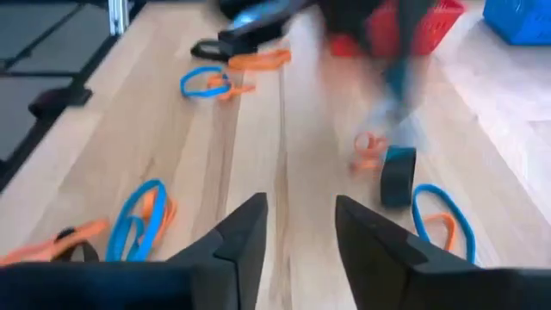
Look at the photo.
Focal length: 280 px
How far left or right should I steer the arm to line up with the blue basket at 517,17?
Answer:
0.289 m to the right, roughly.
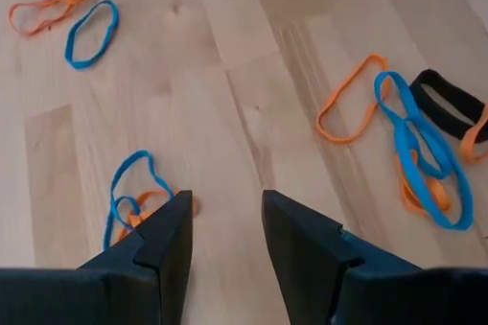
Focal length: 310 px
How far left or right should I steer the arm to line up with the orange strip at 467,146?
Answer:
0.153 m to the right, roughly.
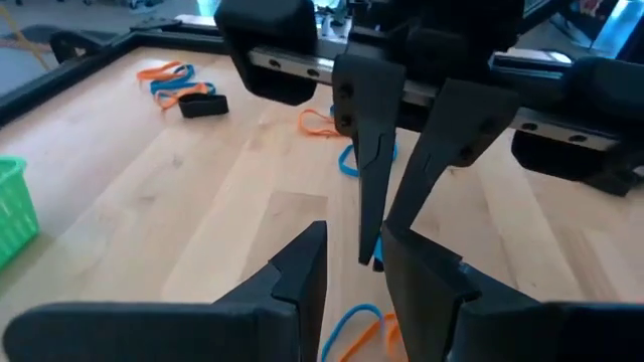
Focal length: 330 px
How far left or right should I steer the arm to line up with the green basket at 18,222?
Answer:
0.219 m to the left, roughly.
